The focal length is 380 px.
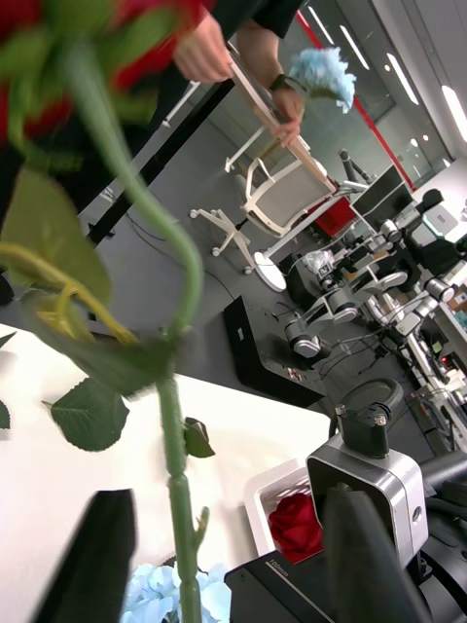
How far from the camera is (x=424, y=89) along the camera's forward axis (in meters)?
5.15

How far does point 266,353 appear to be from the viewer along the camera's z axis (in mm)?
2274

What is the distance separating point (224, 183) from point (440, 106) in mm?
3378

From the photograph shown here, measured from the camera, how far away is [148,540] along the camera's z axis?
1.390 ft

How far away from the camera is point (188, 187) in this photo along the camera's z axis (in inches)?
141.05

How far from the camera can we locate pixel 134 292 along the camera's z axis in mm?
2006

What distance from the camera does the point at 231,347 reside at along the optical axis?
2399 mm

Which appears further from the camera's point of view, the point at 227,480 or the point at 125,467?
the point at 227,480

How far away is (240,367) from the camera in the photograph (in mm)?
2267

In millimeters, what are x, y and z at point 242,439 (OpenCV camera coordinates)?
(20, 221, 659)

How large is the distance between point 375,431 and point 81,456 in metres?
0.37

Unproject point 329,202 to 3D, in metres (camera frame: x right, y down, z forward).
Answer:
(0.896, -0.996, 3.487)

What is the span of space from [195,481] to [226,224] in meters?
2.98

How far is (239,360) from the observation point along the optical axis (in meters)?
2.29

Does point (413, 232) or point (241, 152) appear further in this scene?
point (241, 152)

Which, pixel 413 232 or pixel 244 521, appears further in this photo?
pixel 413 232

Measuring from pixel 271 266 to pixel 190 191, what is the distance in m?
1.07
